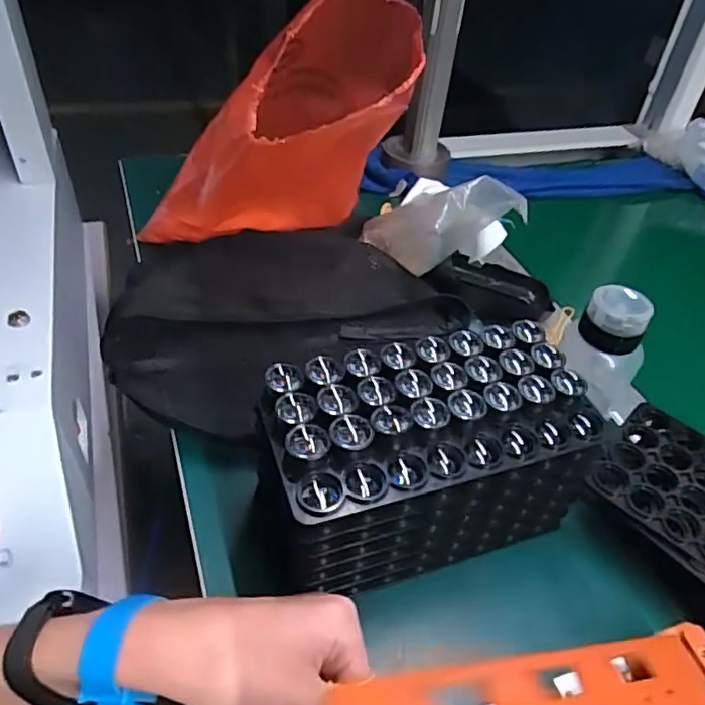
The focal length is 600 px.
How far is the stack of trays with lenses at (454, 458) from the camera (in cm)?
37.2
